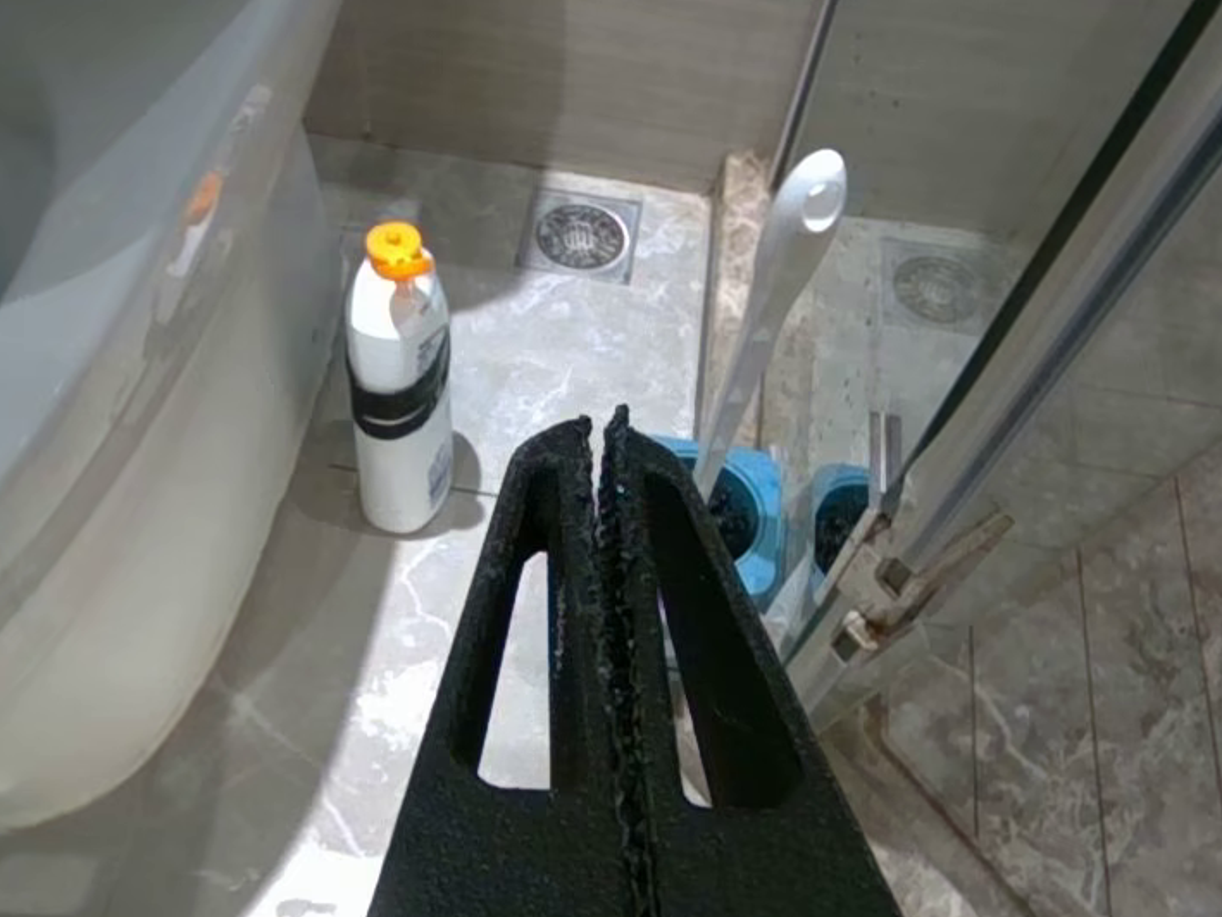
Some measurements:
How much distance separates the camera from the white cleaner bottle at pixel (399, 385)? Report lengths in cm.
63.5 cm
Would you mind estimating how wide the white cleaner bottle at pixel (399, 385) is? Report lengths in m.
0.059 m
